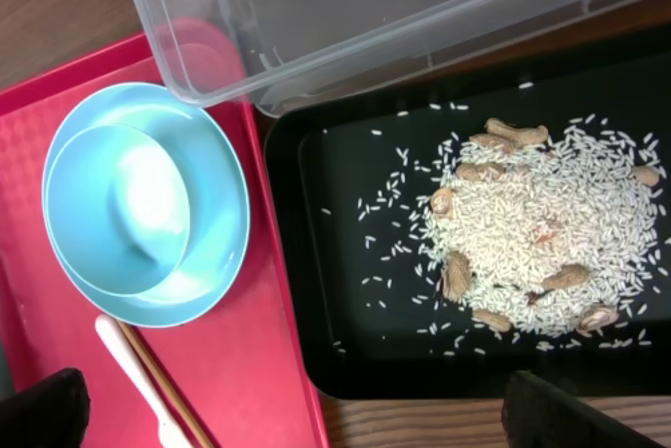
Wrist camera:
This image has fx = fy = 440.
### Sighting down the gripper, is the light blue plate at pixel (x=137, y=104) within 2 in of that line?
No.

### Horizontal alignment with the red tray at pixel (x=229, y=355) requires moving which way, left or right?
left

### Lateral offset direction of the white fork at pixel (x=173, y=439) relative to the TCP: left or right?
left

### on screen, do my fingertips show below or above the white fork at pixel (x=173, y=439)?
Above.

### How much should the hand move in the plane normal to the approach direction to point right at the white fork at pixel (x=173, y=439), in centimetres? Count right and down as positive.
-10.6, 24.3

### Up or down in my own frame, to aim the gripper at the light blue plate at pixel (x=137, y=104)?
up

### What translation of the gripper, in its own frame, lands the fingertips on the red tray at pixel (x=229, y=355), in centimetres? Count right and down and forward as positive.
-5.4, 16.2, 20.2

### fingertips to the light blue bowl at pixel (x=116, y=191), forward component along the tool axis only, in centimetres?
25.7

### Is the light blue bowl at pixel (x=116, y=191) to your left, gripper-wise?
Yes.

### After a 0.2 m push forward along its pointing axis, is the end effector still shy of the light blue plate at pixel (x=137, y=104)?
Yes.

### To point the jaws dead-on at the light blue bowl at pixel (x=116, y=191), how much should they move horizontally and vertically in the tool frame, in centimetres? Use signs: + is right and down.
-14.5, 4.4

